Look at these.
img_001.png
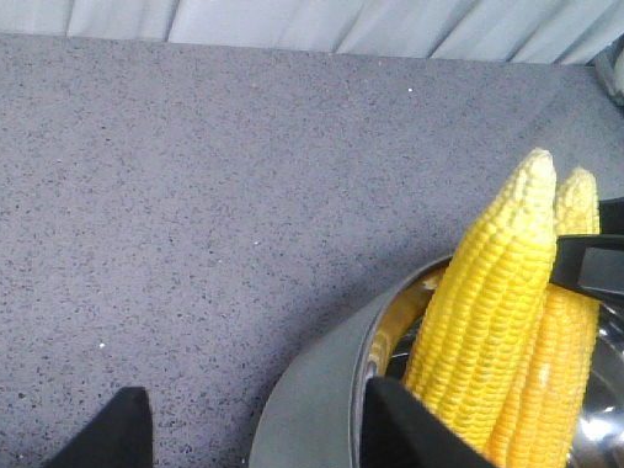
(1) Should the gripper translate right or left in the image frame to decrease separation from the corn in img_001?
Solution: right
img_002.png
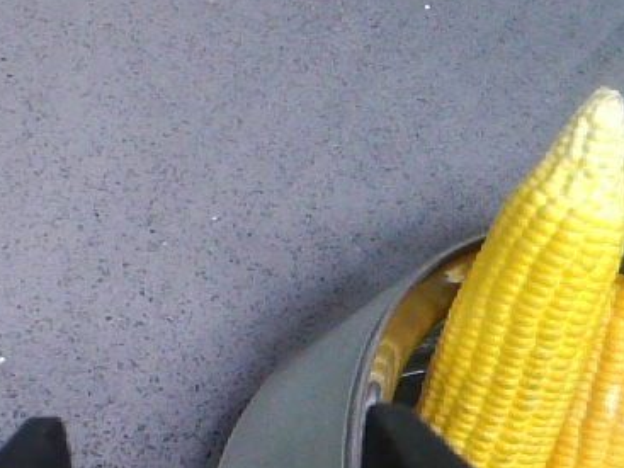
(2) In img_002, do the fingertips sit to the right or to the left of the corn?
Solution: left
